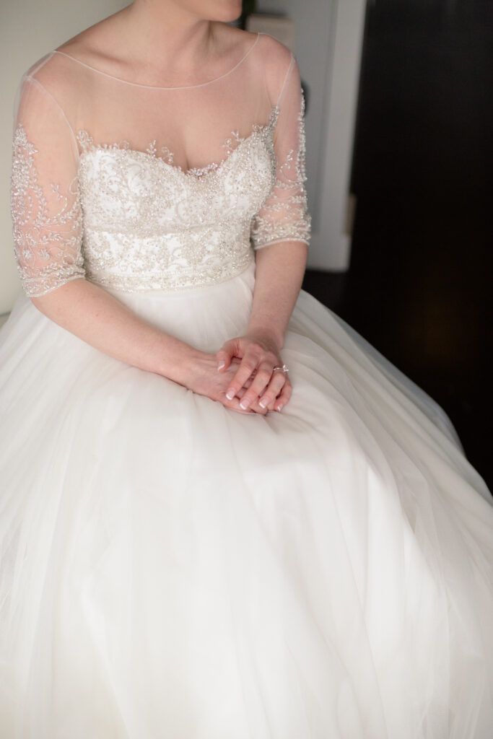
[request] Can you tell how far the sheer lace sleeve at (44,194) is from the camera? Use cm. Answer in JSON.
[reply] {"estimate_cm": 145}
